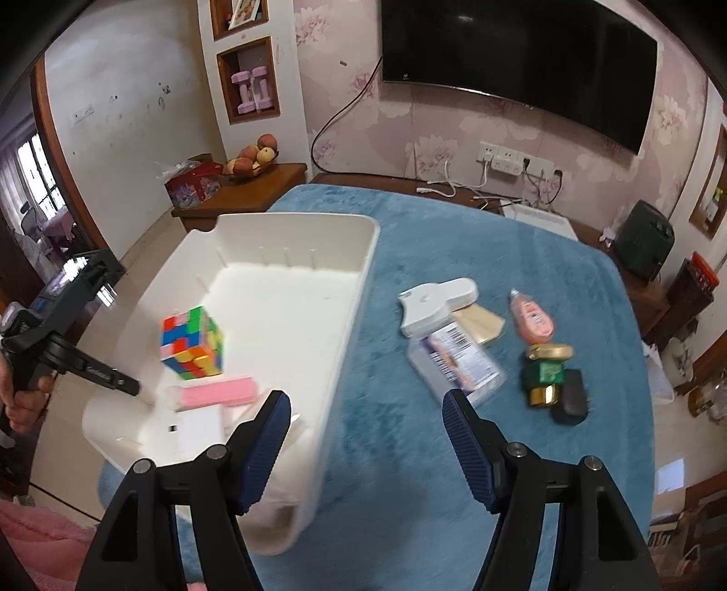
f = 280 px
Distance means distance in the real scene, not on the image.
Between pixel column 303, row 216 and pixel column 209, row 386, the distance is 21.3 cm.
The estimated depth of pixel column 601, row 253 from the camera is 38.9 cm.
Measured from the camera, pixel column 303, row 216 is 30.0 cm away.
Measured from the camera, pixel column 214, row 182 is 91.5 cm away.
From the viewpoint of this photo, pixel column 209, row 386 is 24.7 cm away.
The camera sees pixel column 439, row 270 at a depth of 36.2 cm.
The photo places pixel column 445, row 504 at a depth of 19.8 cm.
